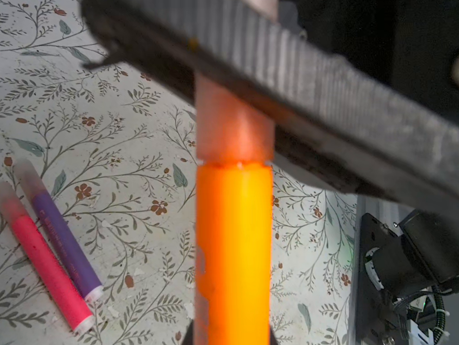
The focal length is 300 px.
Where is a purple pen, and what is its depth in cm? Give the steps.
Pixel: (63, 240)
Edge pixels: (17, 162), (96, 299)
Size in the image = √((96 − 17)² + (299 − 162)²) = 158 px
True size ≈ 13.5 cm
Depth = focal length × true size / size in the image = 300 × 13.5 / 158 = 25.6 cm
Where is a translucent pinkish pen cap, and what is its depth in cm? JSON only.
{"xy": [3, 193], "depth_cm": 24.8}
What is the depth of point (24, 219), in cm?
24.3
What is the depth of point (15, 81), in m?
0.33
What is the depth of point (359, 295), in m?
0.38
